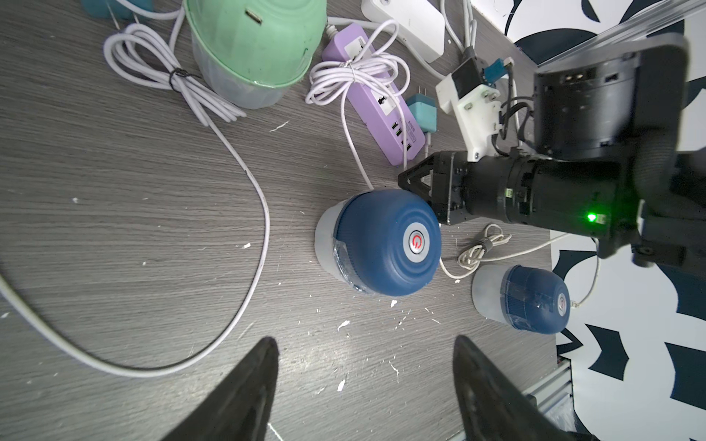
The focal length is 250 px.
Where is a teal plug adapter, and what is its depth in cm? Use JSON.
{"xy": [422, 112], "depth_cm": 33.5}
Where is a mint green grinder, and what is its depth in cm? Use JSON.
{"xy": [256, 46], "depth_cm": 15.1}
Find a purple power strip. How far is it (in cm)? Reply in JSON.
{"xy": [374, 96], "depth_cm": 28.6}
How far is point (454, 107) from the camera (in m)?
0.24
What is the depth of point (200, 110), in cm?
20.2
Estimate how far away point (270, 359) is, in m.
0.09
